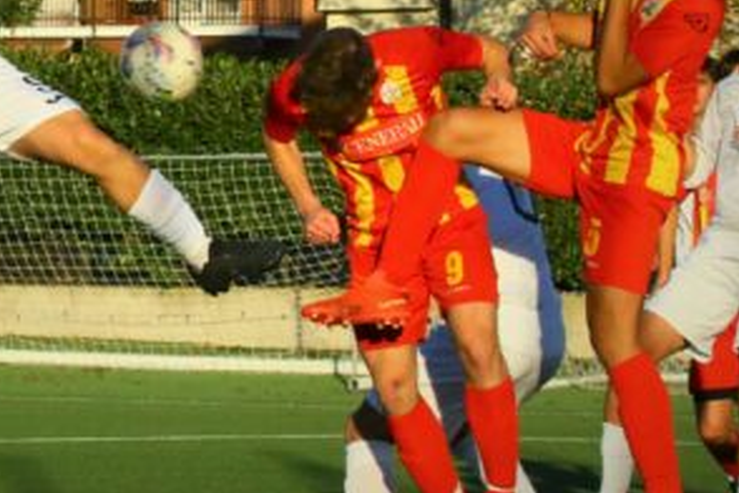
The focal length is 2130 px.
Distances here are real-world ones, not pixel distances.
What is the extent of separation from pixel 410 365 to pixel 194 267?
1188mm

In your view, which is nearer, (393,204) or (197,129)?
(393,204)

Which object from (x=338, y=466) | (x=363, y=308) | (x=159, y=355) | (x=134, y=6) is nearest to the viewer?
(x=363, y=308)

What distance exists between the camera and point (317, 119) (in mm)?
8147

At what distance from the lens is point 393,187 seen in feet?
27.3

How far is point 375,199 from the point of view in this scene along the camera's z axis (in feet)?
27.5

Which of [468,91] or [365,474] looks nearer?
[365,474]

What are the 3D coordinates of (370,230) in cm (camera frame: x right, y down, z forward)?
(0, -6, 841)

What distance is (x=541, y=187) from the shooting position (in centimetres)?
833

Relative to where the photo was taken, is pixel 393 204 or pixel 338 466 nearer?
pixel 393 204

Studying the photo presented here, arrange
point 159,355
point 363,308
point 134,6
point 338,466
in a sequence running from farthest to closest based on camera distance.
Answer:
point 134,6, point 159,355, point 338,466, point 363,308

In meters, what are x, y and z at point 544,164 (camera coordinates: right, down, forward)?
(0.67, -0.32, 8.31)

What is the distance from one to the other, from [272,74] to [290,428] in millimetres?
10447

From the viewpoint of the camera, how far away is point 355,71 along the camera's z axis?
809cm

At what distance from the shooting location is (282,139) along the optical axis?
864 centimetres

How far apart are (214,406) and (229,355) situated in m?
4.38

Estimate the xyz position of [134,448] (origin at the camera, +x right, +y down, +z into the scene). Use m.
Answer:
(-1.60, 1.38, 14.49)

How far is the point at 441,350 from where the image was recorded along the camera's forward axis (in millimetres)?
8995

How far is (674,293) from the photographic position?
30.6 feet

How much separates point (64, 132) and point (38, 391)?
11571mm

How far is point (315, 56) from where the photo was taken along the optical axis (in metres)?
8.13

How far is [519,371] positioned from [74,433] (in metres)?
7.25

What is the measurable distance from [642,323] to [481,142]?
4.26ft
